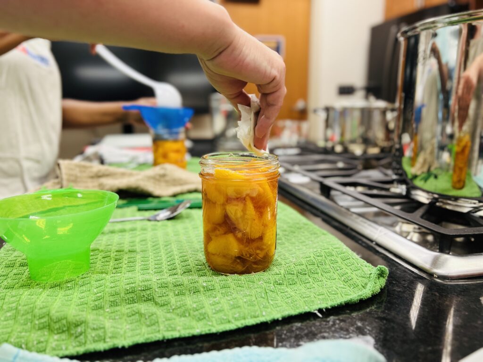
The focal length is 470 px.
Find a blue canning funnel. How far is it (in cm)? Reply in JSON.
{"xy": [163, 118], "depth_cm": 90.1}
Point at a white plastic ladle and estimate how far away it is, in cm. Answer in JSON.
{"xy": [158, 87], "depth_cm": 97.7}
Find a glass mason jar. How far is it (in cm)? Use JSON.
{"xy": [239, 211], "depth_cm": 50.4}
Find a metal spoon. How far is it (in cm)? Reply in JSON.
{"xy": [159, 214], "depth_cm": 66.3}
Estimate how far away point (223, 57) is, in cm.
48.4
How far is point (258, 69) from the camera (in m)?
0.509
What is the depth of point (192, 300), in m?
0.466
